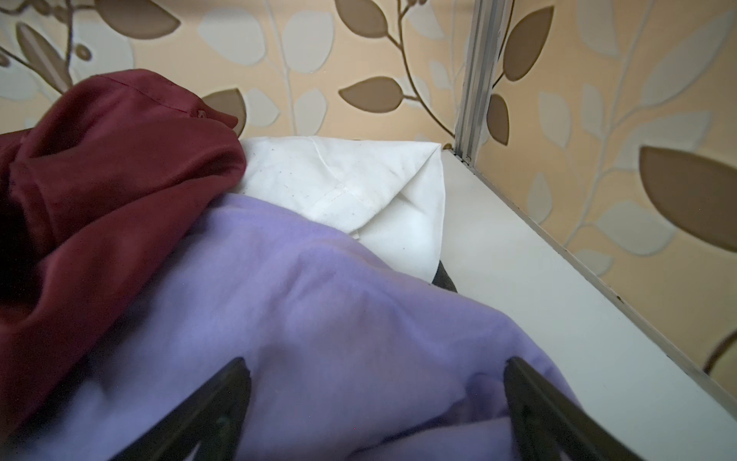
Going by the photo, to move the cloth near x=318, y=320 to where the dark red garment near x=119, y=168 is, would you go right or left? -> left
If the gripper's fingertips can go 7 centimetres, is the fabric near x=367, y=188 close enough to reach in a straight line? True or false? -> false
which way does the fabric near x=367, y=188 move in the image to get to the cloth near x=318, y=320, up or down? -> down
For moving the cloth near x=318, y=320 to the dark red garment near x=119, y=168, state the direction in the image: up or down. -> up
